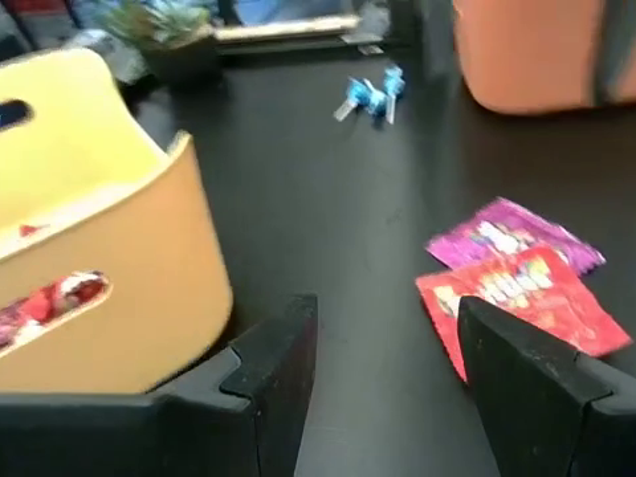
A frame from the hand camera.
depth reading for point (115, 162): 0.394 metres
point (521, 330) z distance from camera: 0.080 metres
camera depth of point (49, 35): 3.909 metres
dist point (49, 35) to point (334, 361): 4.727 metres
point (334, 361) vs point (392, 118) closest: point (334, 361)
